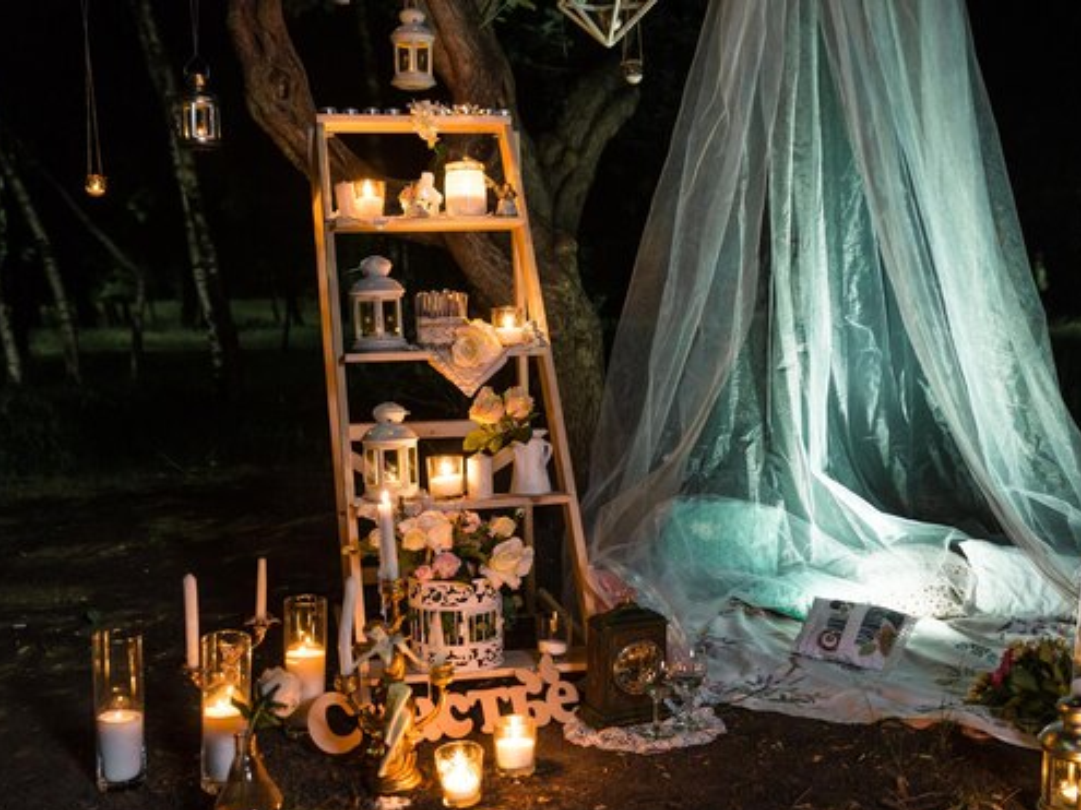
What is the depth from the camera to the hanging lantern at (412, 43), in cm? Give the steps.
Opposite edges: (412, 6), (413, 92)
Actual size across the view: about 31.4 cm
Apparent size = sqrt((413 - 412)^2 + (92 - 6)^2) = 86 px
Focal length: about 1350 px
Depth = focal length * actual size / apparent size = 1350 * 31.4 / 86 = 492.9 cm
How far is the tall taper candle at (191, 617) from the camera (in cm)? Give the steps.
Opposite edges: (189, 573), (193, 671)
Actual size across the view: about 27.2 cm
Apparent size = sqrt((193 - 189)^2 + (671 - 573)^2) = 98 px
Depth = focal length * actual size / apparent size = 1350 * 27.2 / 98 = 374.7 cm
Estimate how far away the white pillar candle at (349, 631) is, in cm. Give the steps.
Opposite edges: (350, 576), (346, 676)
Actual size across the view: about 28.6 cm
Apparent size = sqrt((350 - 346)^2 + (676 - 576)^2) = 100 px
Depth = focal length * actual size / apparent size = 1350 * 28.6 / 100 = 386.1 cm
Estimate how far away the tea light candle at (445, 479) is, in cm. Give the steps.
Opposite edges: (445, 454), (445, 499)
Actual size across the view: about 15.7 cm
Apparent size = 499 - 454 = 45 px
Depth = focal length * actual size / apparent size = 1350 * 15.7 / 45 = 471.0 cm
